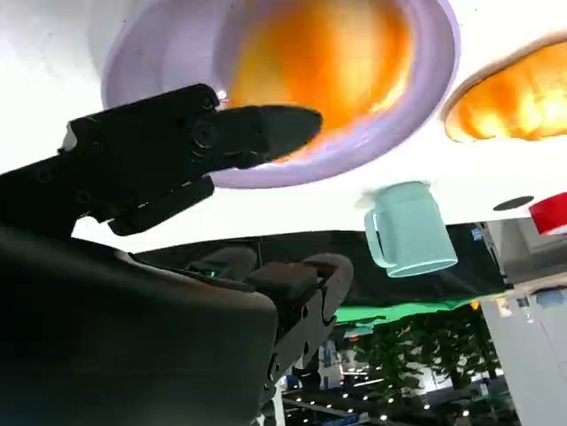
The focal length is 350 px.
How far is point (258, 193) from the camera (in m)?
0.368
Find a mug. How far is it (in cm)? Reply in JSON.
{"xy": [410, 244], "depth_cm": 37.8}
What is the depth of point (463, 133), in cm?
27.3
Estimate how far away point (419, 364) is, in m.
3.844
